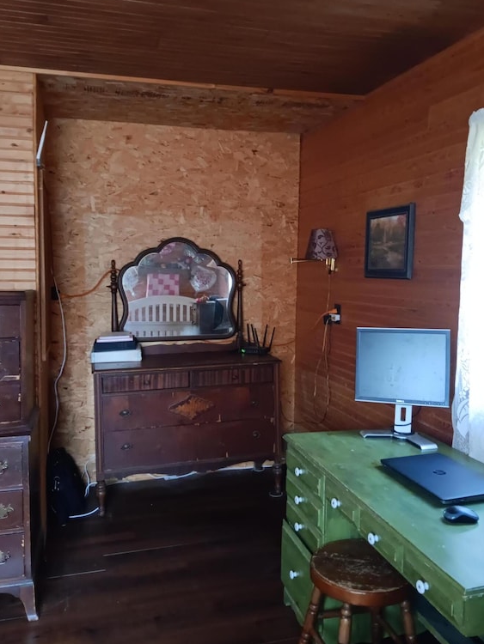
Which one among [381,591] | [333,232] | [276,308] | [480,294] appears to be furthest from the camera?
[276,308]

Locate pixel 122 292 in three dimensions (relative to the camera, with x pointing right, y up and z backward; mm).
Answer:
(-811, 202, -3697)

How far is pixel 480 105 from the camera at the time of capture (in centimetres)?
214

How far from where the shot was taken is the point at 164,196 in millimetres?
3741

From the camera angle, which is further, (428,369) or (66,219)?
(66,219)

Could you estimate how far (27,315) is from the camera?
2.43 metres

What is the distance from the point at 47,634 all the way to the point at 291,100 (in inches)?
115

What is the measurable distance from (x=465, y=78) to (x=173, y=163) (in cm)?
205

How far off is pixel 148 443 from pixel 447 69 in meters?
2.54

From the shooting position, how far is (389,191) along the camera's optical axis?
278 centimetres

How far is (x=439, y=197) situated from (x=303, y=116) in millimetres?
1389

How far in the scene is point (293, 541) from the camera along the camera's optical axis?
2.30 m

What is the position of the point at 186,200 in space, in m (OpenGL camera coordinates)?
(-0.39, 0.85, -3.79)

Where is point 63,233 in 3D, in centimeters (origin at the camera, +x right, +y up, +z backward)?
(-118, 58, -359)

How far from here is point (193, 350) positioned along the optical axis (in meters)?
3.84

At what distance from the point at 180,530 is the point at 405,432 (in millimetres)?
1454

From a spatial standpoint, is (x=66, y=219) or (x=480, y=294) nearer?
(x=480, y=294)

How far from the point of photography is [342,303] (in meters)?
3.32

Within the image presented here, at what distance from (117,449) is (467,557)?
2300 millimetres

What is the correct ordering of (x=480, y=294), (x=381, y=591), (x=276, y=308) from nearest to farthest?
(x=381, y=591)
(x=480, y=294)
(x=276, y=308)

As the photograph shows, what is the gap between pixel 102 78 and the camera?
2750mm

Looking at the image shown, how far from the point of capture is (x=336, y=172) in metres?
3.39

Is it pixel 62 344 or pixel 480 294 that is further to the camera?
pixel 62 344
